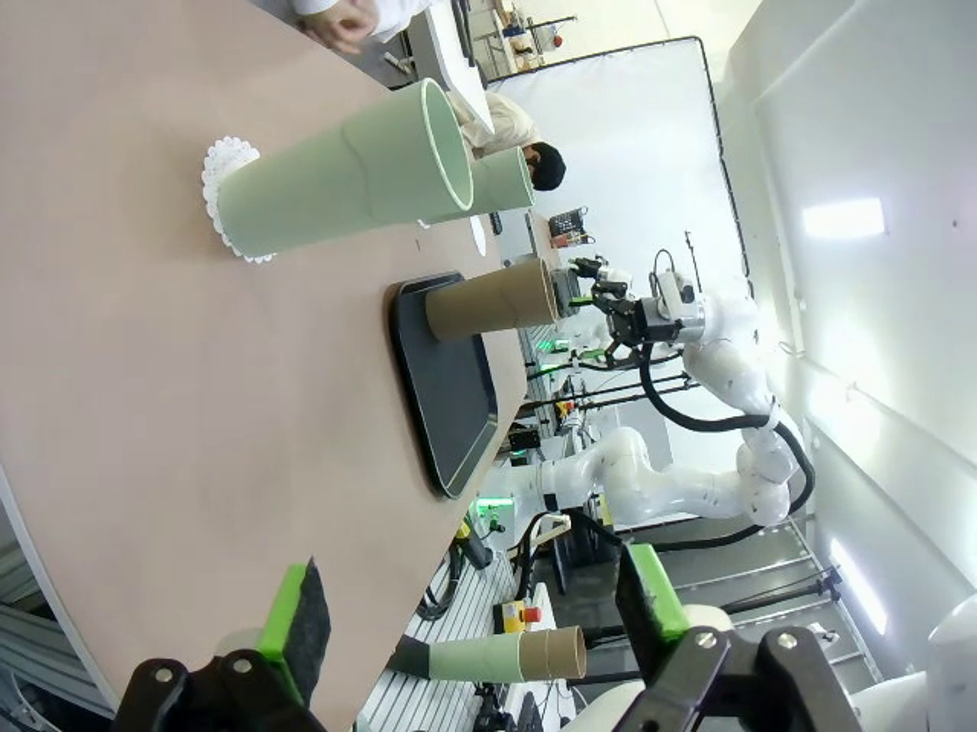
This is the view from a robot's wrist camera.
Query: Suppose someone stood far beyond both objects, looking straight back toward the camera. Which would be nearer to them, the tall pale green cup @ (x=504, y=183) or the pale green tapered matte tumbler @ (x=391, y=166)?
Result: the tall pale green cup
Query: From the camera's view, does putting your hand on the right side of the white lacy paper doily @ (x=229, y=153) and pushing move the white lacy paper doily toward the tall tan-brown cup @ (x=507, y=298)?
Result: no
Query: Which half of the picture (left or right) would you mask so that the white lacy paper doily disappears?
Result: left
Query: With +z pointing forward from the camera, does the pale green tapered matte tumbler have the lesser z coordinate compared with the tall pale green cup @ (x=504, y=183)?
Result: yes
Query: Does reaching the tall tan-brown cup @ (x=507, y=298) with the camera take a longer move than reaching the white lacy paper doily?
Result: yes
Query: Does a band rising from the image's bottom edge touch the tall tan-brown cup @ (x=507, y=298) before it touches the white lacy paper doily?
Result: yes
